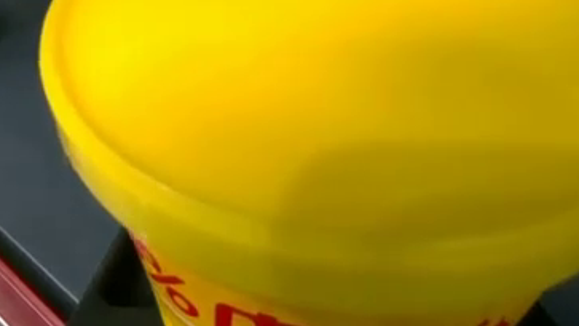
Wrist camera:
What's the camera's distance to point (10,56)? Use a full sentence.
From where the picture was taken, point (10,56) is about 34.5 cm away.
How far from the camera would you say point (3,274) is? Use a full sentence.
In this image, the depth of point (3,274) is roughly 26.3 cm.
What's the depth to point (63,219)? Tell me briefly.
The image puts point (63,219) at a depth of 27.5 cm.
